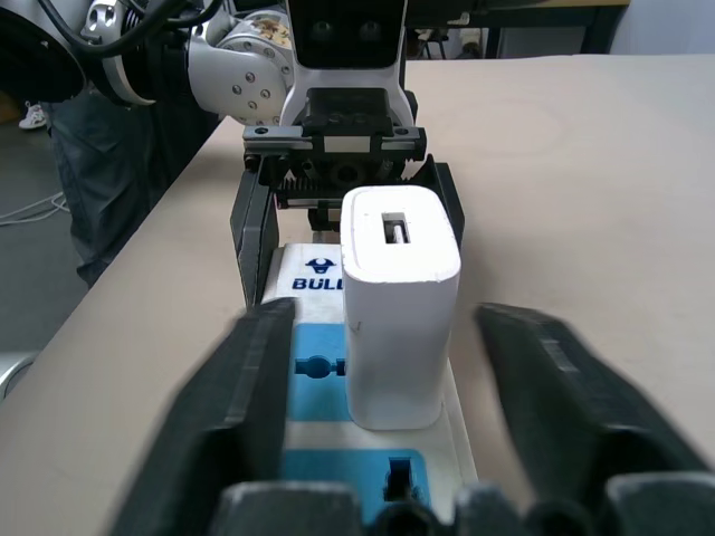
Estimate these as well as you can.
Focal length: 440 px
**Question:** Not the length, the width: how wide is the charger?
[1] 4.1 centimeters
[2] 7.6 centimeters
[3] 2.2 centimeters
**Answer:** 3

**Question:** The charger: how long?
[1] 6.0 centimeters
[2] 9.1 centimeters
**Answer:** 1

